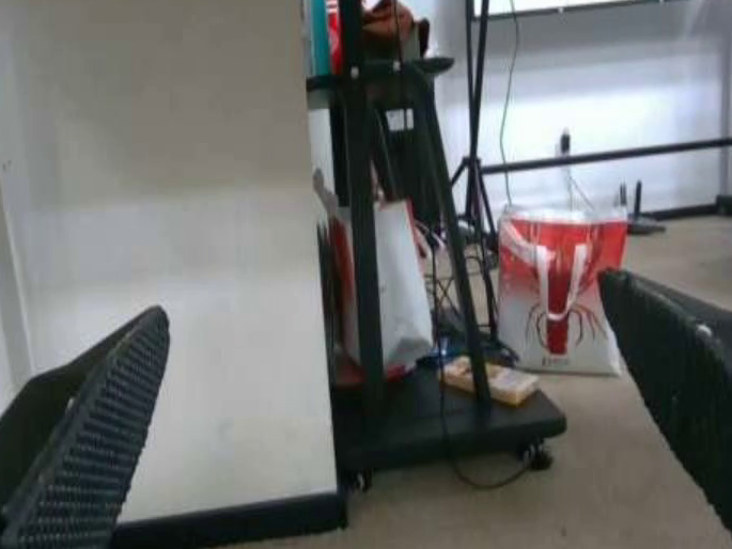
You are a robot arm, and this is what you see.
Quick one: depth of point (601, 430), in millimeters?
1080

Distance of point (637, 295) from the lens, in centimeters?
10.9

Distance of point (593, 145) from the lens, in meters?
3.015

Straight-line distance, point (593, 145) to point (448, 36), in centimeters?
99.2

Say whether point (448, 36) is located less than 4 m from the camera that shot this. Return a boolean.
true

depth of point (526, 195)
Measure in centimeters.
299.5

